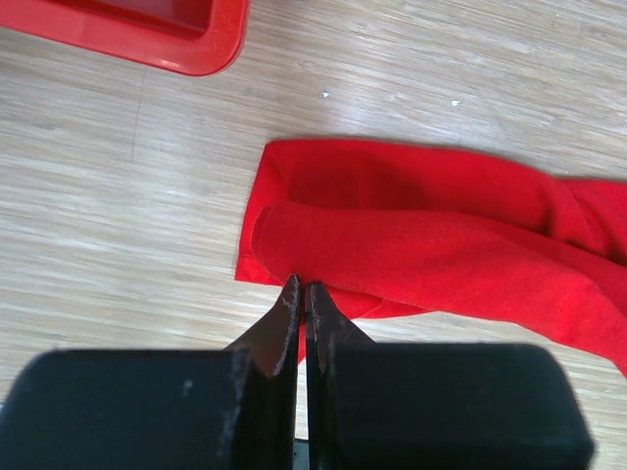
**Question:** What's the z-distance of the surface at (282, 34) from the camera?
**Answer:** 0.220 meters

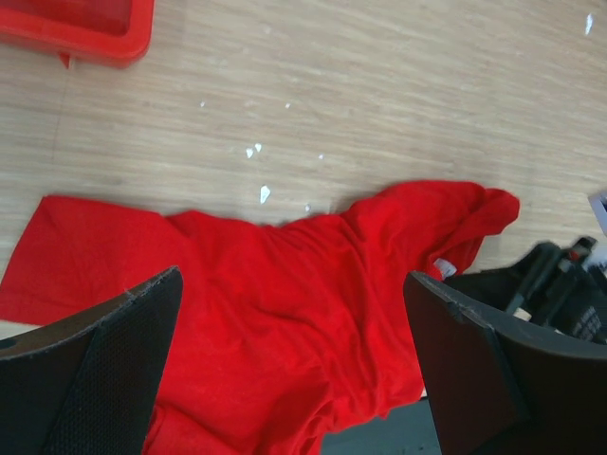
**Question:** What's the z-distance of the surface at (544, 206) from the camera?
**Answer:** 0.506 meters

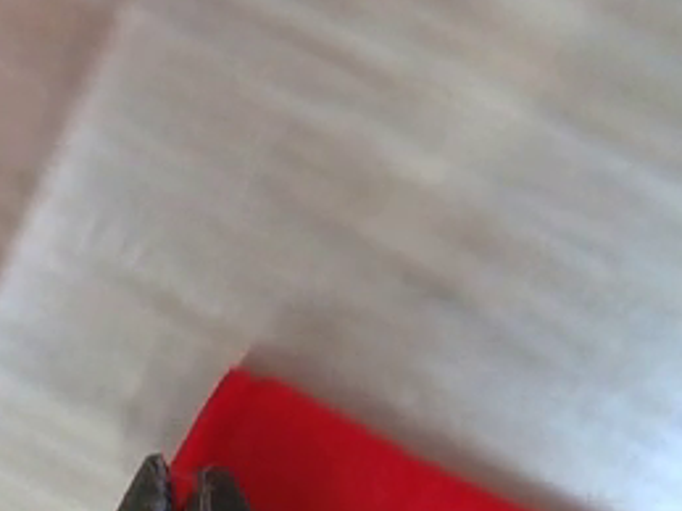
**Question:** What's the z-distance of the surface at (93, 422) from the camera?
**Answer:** 0.169 meters

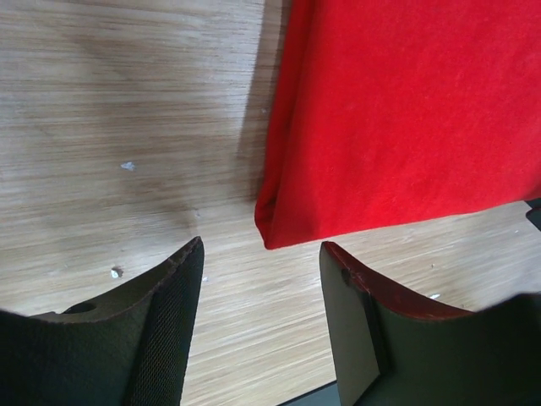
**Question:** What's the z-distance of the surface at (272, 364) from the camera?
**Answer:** 0.260 meters

